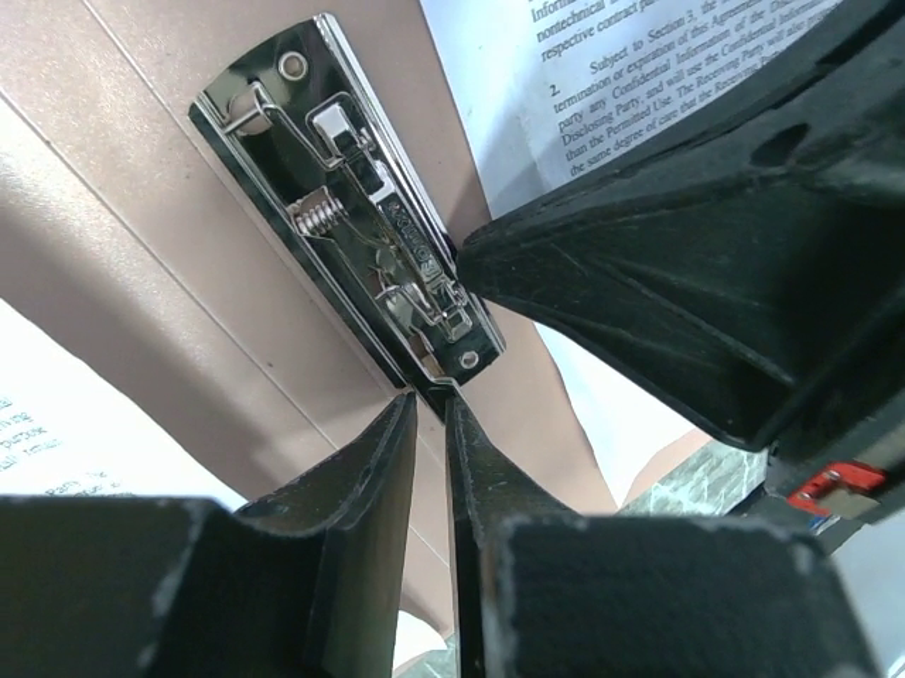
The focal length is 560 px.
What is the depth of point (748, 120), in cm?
9.1
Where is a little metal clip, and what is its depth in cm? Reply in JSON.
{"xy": [293, 119], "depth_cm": 11.3}
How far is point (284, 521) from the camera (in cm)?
6.8
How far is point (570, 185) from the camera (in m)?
0.12
